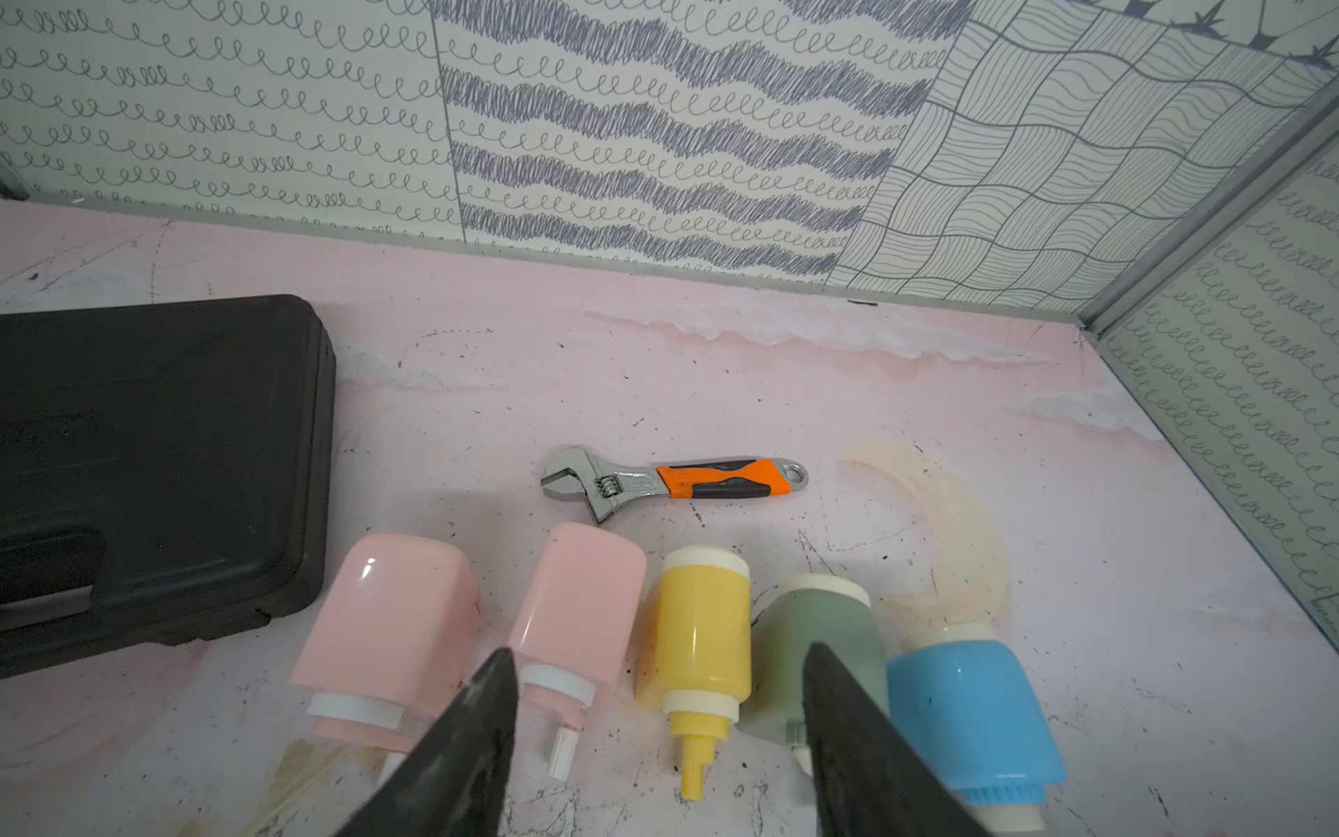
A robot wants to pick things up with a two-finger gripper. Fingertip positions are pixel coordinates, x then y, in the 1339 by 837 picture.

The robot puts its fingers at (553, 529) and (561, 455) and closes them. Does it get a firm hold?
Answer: No

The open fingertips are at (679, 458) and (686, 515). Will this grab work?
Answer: Yes

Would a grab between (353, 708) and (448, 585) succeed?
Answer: No

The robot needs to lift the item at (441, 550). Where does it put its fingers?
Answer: [[301, 620], [492, 656]]

